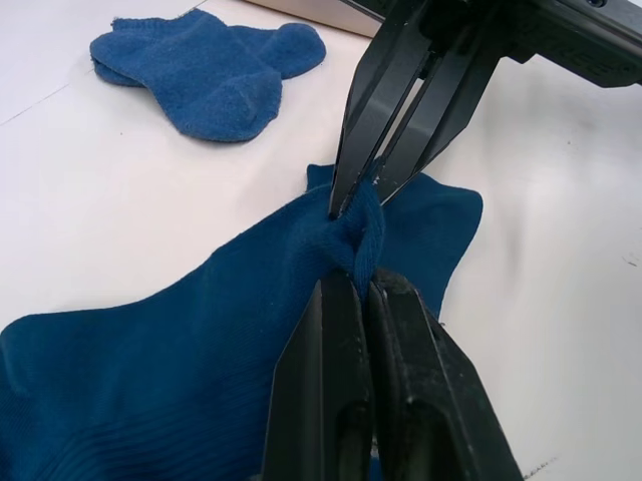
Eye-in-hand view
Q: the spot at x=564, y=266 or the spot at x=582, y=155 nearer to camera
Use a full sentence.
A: Comparing the spot at x=564, y=266 and the spot at x=582, y=155, the smaller distance from the camera belongs to the spot at x=564, y=266.
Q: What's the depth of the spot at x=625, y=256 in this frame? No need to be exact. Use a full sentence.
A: In this image, the depth of the spot at x=625, y=256 is roughly 21 centimetres.
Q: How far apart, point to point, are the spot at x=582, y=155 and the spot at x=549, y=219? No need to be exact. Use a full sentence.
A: The spot at x=549, y=219 lies at a distance from the spot at x=582, y=155 of about 7 centimetres.
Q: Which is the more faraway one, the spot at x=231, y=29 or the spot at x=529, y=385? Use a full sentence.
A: Comparing the spot at x=231, y=29 with the spot at x=529, y=385, the object at greater depth is the spot at x=231, y=29.
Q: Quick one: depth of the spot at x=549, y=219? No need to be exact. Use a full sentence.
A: Measured from the camera, the spot at x=549, y=219 is 22 centimetres away.
